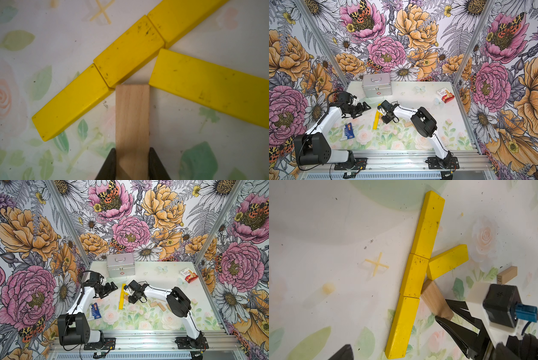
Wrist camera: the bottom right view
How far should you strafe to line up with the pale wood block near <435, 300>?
Right 0.018 meters.

